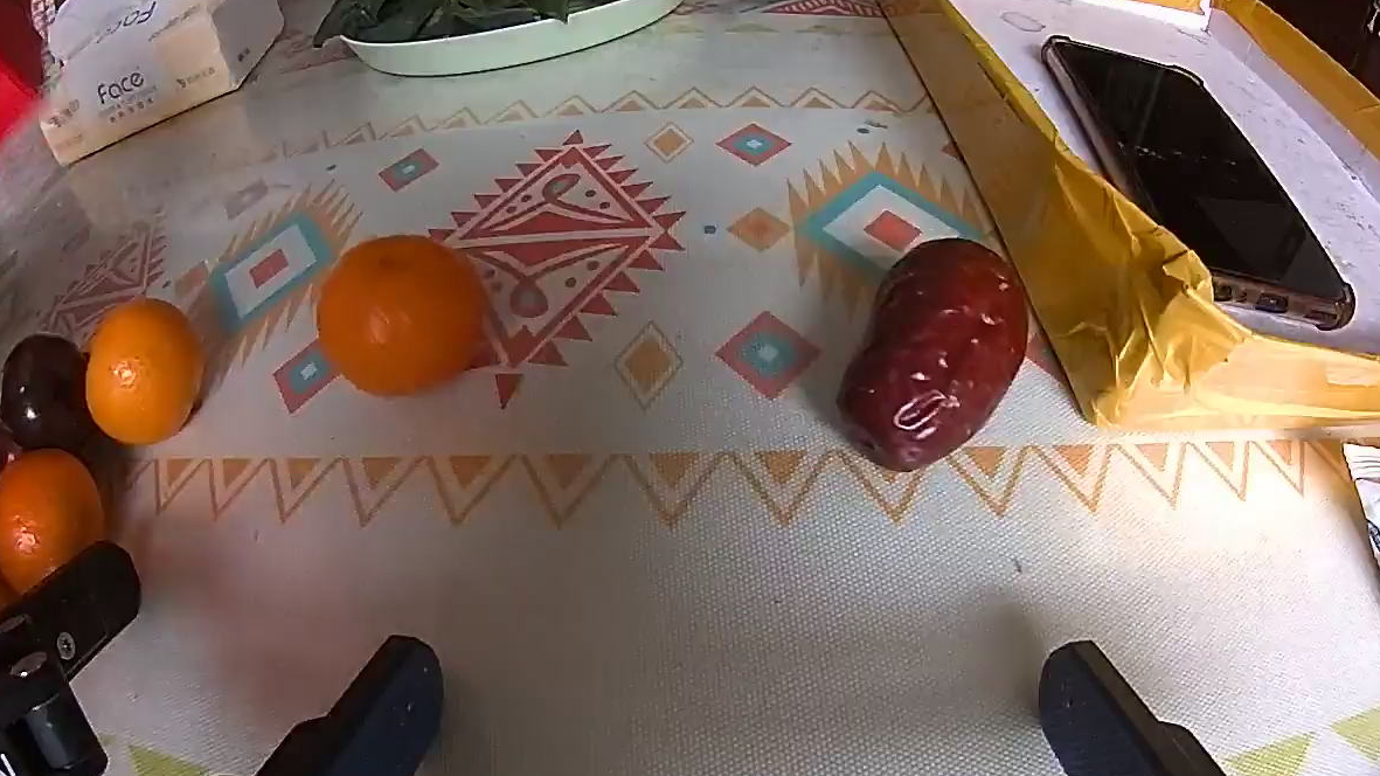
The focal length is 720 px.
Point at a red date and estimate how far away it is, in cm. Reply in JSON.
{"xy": [936, 362], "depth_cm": 12.5}
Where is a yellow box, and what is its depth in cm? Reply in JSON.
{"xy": [1144, 341], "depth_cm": 11.8}
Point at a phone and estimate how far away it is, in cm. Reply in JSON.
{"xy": [1170, 146], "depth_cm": 19.6}
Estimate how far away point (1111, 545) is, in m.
0.127
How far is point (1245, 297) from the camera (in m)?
0.158
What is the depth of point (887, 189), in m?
0.194
